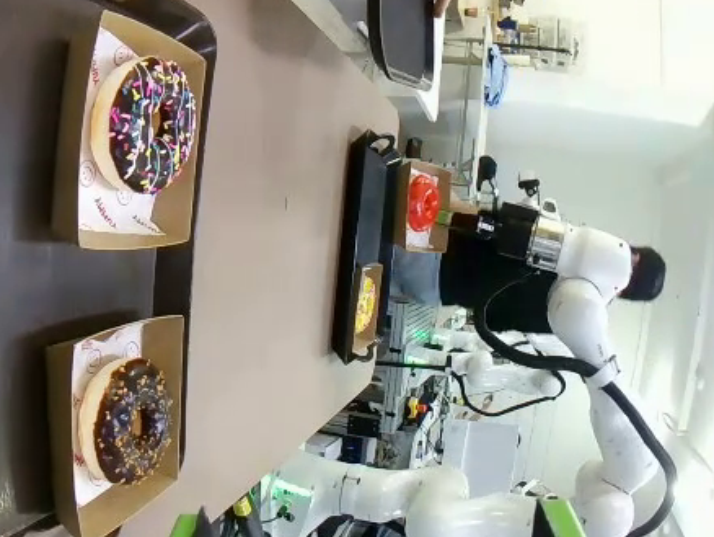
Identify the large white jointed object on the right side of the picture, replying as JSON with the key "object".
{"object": "robot arm"}
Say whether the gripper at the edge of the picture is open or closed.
Open
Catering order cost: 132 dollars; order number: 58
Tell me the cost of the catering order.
The catering order costs 132 dollars.
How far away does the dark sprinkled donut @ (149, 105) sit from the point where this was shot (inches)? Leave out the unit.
14.3
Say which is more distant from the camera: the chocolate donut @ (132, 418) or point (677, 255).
point (677, 255)
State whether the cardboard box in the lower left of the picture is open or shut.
Open
